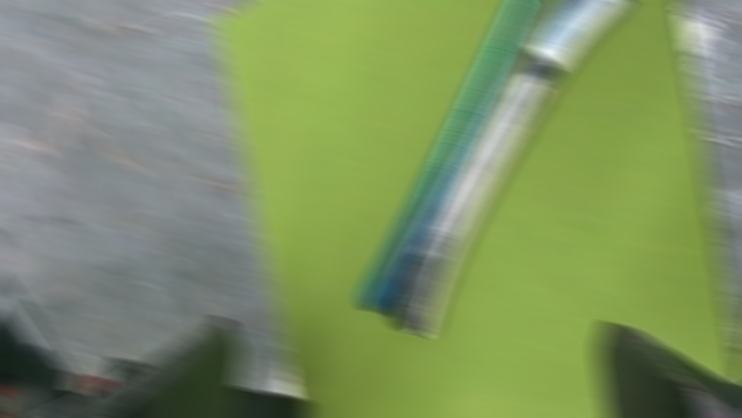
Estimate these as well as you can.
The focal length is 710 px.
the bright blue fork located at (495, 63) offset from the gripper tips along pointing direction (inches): 4.4
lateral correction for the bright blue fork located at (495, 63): right
